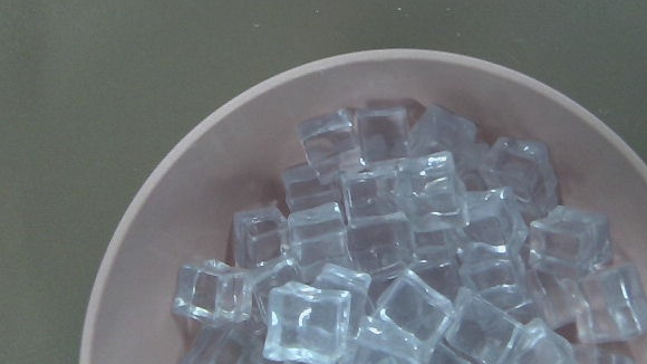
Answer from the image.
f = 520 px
> Assuming the pink bowl at pixel (224, 168) stays put, should the ice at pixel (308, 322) be carried down or up in the picture to reach it?
up
> Would the robot find the ice narrow enough for its fingers, which open to 60 millimetres?
yep
> With the gripper camera fixed, should the pink bowl at pixel (224, 168) be shifted right or left to centre it horizontally?
right
